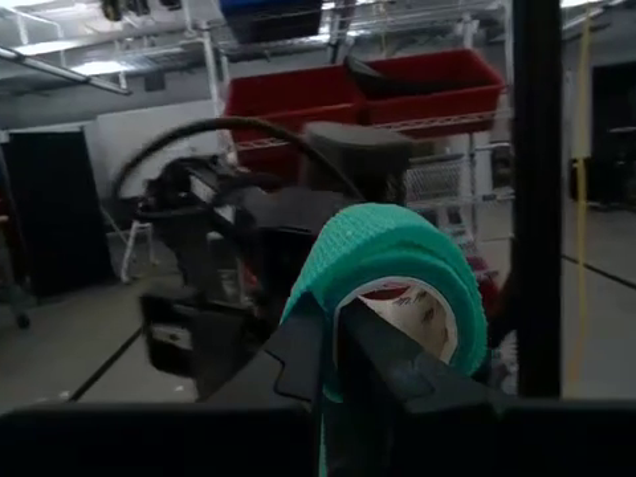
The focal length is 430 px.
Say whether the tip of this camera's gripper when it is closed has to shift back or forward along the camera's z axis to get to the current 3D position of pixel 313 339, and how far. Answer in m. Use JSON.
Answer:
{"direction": "back", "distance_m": 0.031}

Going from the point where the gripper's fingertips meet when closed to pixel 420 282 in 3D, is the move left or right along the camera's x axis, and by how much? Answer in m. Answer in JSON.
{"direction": "right", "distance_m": 0.022}

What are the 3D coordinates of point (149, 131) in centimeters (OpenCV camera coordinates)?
(-192.2, -121.0, 475.5)

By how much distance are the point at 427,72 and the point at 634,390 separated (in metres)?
1.819

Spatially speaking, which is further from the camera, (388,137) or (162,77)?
(162,77)

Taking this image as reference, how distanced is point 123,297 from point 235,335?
14.225 feet

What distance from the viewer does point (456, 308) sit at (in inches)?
4.30

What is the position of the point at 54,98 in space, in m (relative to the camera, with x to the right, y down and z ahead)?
(-3.100, -1.647, 4.845)

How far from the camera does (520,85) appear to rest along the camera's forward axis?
43.7cm

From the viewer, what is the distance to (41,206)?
3.971m

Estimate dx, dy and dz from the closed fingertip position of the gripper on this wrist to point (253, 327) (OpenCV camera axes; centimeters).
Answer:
(-3.7, 2.7, 11.2)

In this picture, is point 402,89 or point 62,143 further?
point 62,143

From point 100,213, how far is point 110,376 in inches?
92.70

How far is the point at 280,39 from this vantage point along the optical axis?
2092 mm

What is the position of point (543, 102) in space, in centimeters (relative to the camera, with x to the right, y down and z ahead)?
(22.0, -13.2, 43.0)

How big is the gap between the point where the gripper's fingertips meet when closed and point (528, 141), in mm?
407

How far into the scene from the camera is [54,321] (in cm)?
355.8

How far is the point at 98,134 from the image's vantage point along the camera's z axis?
458.1 cm

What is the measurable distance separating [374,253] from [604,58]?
5904mm

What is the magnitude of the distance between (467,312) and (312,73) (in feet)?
6.538

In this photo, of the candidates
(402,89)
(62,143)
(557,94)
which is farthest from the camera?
(62,143)

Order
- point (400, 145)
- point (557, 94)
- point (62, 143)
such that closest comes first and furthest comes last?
point (400, 145)
point (557, 94)
point (62, 143)

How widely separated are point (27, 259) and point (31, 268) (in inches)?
3.72

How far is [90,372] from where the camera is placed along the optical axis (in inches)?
102.36

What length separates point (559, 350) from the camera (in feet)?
1.577

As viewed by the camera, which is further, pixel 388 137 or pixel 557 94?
pixel 557 94

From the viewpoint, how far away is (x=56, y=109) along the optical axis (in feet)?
15.897
